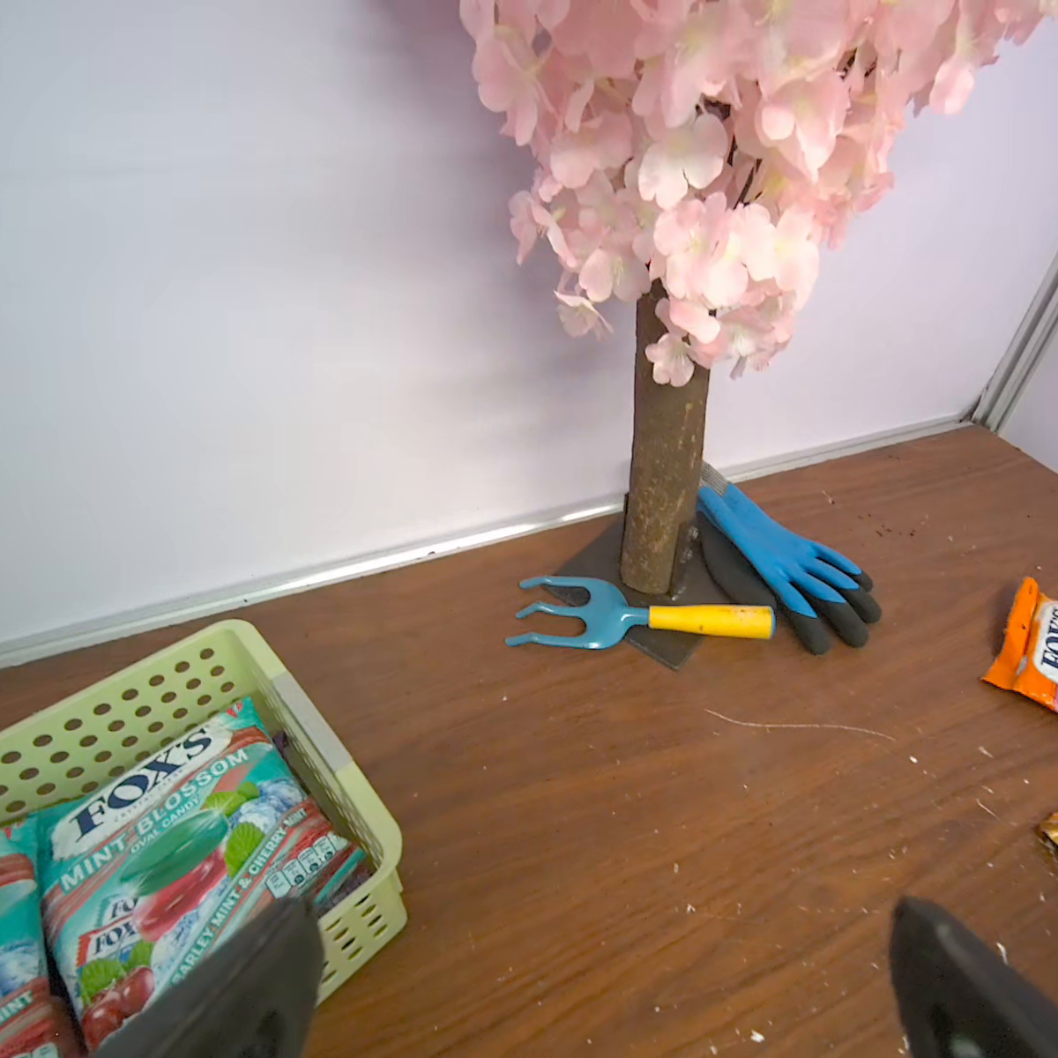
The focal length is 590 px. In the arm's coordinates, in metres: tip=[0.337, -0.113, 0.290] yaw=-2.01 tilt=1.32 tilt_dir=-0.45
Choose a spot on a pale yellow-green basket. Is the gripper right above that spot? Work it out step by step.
Pale yellow-green basket: pixel (114, 723)
Spot straight below the gripper: below the image
Offset right in the image ~ -0.283 m
Offset up in the image ~ 0.171 m
Image right, in the arm's axes = (cos(yaw), sin(yaw)) = (cos(-2.01), sin(-2.01)) = (-0.425, -0.905)
Image up, in the arm's axes = (-sin(yaw), cos(yaw)) = (0.905, -0.425)
Move = offset right * image right + offset up * image up = -0.283 * (-0.425, -0.905) + 0.171 * (0.905, -0.425) = (0.275, 0.183) m
Target = tip + move = (0.337, -0.113) + (0.275, 0.183) = (0.612, 0.070) m
Distance to move = sqrt(0.275**2 + 0.183**2) = 0.330 m
Lined up (within 0.02 m)? 0.330 >= 0.02, so no
